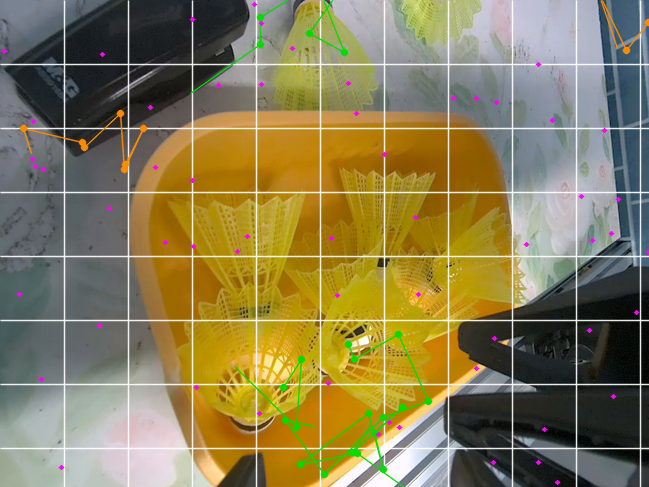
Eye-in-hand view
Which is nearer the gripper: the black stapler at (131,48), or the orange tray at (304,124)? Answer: orange tray
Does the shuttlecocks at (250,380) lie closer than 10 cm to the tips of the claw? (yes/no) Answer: Yes
